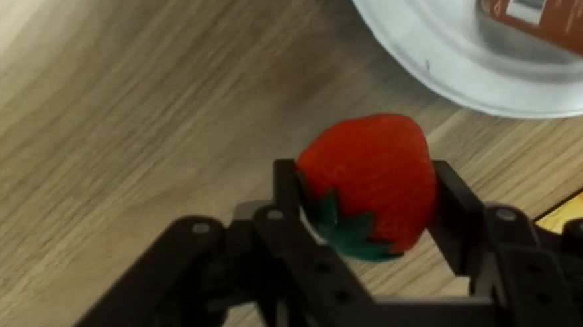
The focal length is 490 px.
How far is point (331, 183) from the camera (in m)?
0.141
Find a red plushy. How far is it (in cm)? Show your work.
Position in the image: (366, 158)
Edge pixels: (323, 132), (434, 210)
Span in the image = sqrt((434 - 323)^2 + (210 - 132)^2) = 136 px
Physical span ≈ 4.0 cm
Distance = focal length * physical span / span in the image = 490 * 4.0 / 136 = 14.4 cm
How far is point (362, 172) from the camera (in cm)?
13.9
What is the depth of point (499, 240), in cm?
10.9
